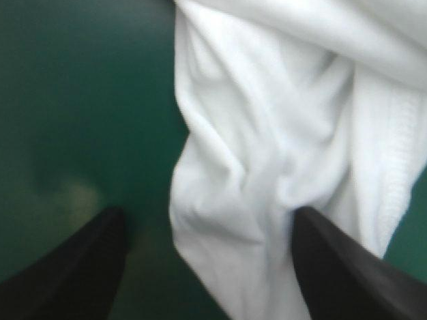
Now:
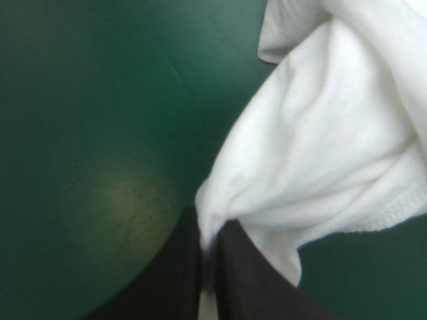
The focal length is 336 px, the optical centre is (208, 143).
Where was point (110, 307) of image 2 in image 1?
on the gripper
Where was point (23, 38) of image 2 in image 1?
out of view
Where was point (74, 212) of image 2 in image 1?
out of view
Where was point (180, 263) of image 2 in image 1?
on the gripper
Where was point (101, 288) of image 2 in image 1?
out of view
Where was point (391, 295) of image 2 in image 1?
out of view
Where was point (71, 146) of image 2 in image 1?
out of view
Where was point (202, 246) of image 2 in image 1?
on the gripper
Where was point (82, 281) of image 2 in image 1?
out of view
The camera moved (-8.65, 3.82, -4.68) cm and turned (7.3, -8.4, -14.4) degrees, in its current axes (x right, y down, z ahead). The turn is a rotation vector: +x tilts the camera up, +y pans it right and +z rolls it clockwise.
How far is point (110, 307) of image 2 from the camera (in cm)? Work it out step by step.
Match in image 1: it moves with the camera, so can't triangulate
Estimated depth ≈ 6.3 cm
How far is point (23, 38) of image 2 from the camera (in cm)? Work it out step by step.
Match in image 1: out of view, so can't triangulate
Estimated depth ≈ 18.1 cm
